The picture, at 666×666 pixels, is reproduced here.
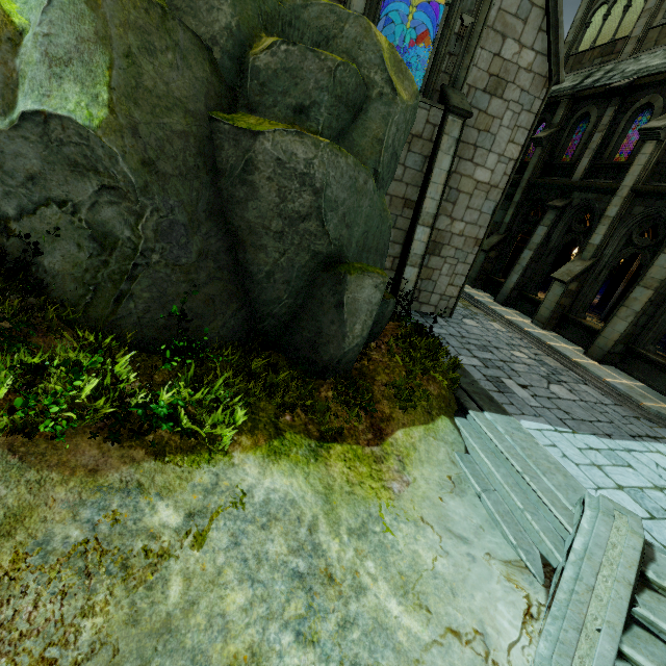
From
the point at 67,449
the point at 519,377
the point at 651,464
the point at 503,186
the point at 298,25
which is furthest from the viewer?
the point at 503,186

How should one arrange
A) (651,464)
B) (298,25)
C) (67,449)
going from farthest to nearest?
(651,464) > (298,25) > (67,449)

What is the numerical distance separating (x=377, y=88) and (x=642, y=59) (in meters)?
13.8

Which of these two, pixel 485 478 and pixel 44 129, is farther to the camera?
pixel 485 478

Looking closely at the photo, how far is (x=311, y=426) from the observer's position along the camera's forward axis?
560 centimetres

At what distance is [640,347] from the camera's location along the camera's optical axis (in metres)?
10.6

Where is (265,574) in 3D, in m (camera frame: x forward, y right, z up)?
(3.56, -0.72, -2.59)

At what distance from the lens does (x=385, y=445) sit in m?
5.80

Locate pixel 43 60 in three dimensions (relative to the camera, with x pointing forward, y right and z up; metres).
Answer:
(3.89, -3.39, 3.18)

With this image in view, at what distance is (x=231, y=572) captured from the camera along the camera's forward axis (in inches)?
135

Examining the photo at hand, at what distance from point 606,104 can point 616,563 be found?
16.5m

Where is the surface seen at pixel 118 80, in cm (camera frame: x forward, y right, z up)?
(420, -271, 318)

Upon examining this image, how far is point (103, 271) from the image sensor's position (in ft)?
14.9

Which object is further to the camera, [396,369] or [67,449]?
[396,369]

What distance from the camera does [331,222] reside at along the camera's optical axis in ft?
19.0

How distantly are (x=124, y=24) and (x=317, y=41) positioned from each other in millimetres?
3388

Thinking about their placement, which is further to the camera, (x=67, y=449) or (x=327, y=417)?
(x=327, y=417)

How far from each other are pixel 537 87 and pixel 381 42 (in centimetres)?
617

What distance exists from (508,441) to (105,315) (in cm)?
688

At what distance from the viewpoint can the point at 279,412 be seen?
5.48 m

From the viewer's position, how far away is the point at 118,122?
13.6 ft

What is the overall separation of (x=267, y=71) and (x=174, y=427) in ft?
18.8

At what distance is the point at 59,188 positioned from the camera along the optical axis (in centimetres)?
425
